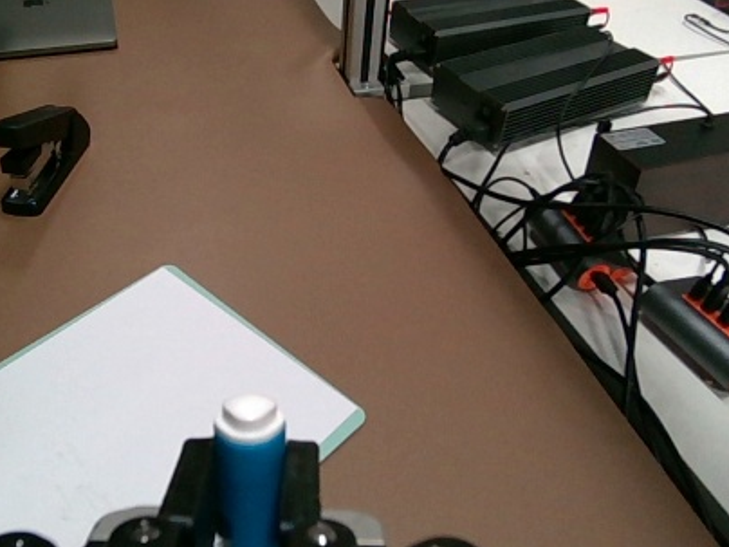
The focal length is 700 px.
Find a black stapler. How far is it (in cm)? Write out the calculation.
Pixel: (46, 139)
Edge pixels: (33, 108), (52, 196)
Apparent size = √((52 - 33)² + (196 - 108)²) = 90 px
Physical size ≈ 8.4 cm
Distance from the camera = focal length × physical size / apparent size = 700 × 8.4 / 90 = 65.3 cm
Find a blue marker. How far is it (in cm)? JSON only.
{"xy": [249, 426], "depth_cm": 14.3}
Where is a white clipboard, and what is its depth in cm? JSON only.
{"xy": [65, 435], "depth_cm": 46.1}
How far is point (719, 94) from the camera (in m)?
0.871
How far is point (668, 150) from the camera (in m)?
0.617
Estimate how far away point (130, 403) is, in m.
0.483
